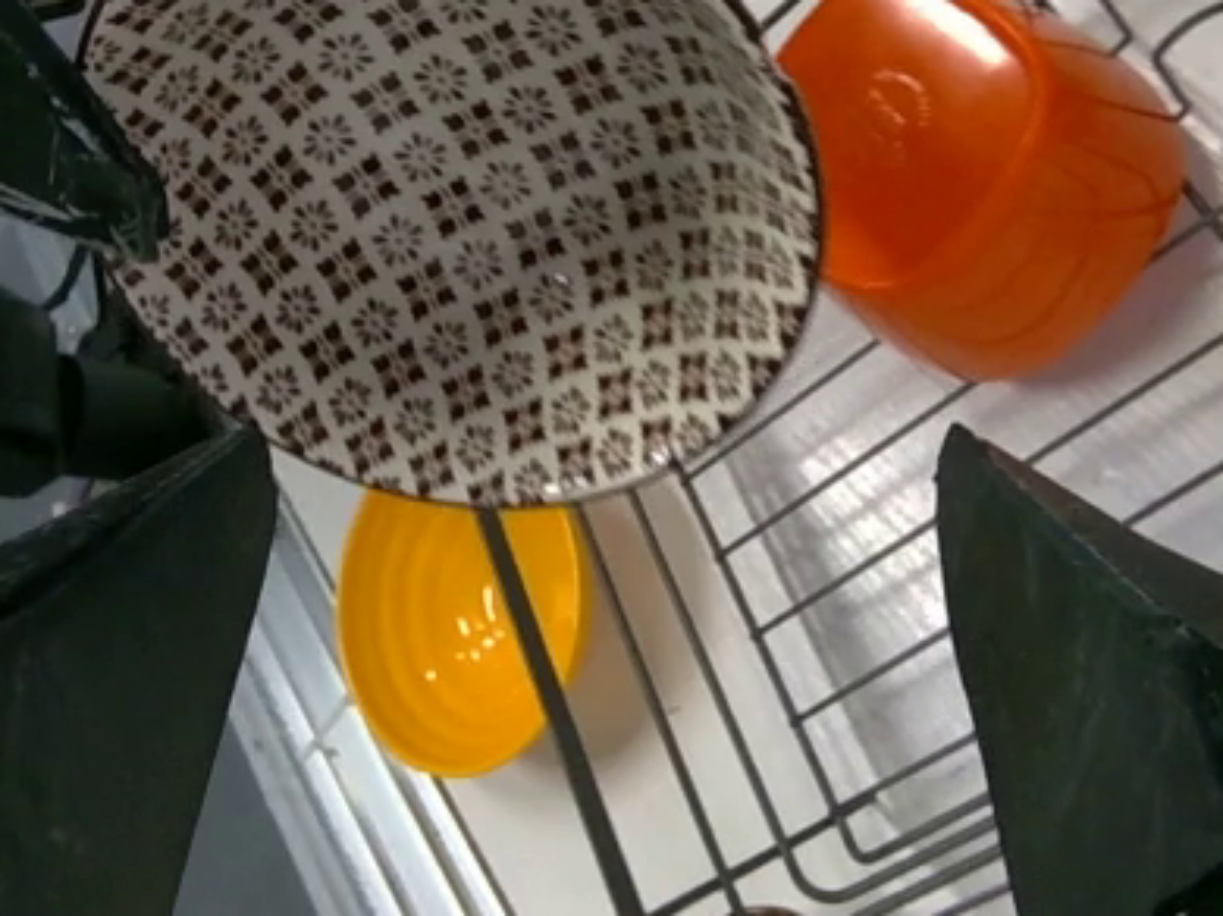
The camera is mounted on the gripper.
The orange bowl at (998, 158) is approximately 119 millimetres in width.
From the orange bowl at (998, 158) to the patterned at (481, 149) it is 148 millimetres.
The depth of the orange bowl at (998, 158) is 307 millimetres.
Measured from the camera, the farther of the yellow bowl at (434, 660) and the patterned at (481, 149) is the yellow bowl.
